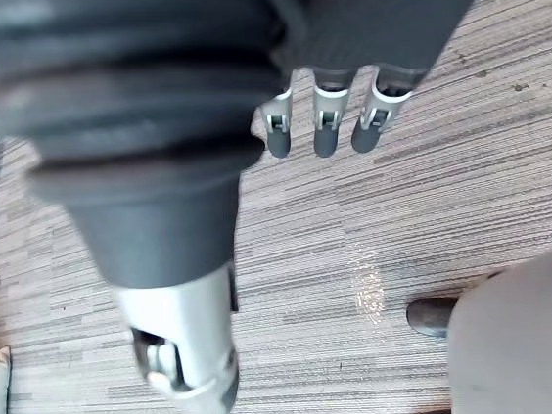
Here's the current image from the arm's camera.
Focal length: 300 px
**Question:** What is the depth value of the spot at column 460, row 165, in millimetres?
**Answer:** 554mm

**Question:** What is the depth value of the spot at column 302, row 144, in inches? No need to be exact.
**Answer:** 28in

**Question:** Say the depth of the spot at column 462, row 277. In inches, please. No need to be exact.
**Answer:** 21in

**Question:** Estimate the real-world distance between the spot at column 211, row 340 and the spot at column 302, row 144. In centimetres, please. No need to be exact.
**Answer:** 65cm

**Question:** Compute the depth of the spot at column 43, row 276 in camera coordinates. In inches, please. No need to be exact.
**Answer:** 39in

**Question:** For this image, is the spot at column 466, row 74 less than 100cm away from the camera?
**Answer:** yes

